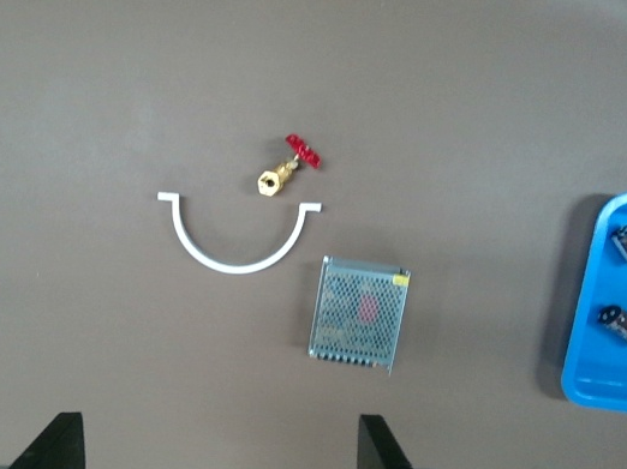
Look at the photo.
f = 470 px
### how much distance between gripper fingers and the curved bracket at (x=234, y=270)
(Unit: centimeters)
41.1 centimeters

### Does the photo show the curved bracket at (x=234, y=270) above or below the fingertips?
above

